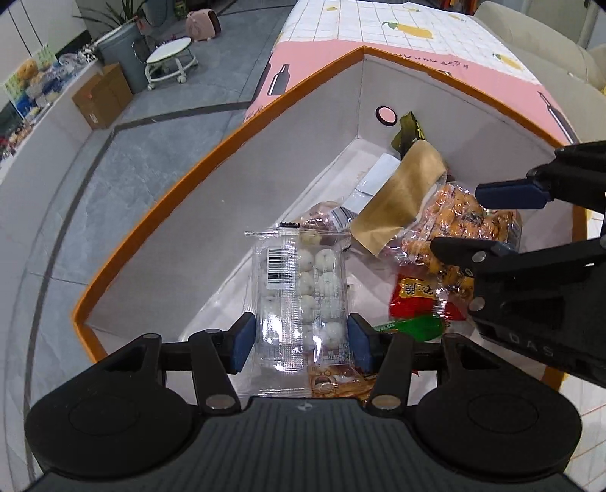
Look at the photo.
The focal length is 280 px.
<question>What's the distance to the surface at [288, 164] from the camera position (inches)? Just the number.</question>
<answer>8.4</answer>
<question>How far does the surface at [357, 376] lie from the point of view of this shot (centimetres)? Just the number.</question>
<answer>14.5</answer>
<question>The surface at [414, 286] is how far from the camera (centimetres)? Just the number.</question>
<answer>19.2</answer>
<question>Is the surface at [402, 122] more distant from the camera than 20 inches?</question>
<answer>nope</answer>
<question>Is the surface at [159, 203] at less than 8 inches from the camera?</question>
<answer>yep</answer>
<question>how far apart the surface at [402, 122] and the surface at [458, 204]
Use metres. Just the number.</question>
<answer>0.094</answer>
